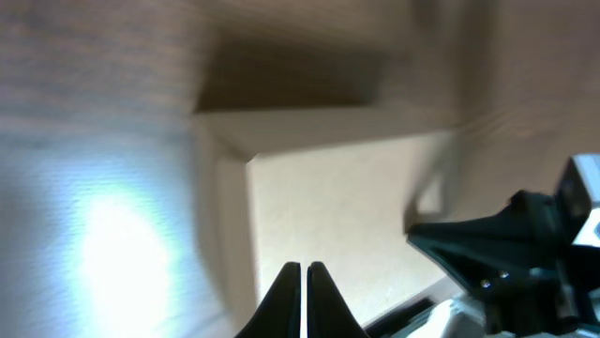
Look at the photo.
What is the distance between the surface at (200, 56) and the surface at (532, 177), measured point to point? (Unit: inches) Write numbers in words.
thirty-five inches
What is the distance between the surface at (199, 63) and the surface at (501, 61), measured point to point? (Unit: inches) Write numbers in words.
eighteen inches
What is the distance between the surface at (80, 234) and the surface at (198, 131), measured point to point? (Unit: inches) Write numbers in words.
four inches
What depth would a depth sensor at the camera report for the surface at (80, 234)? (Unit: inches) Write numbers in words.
eight inches
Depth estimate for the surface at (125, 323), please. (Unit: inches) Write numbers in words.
ten inches
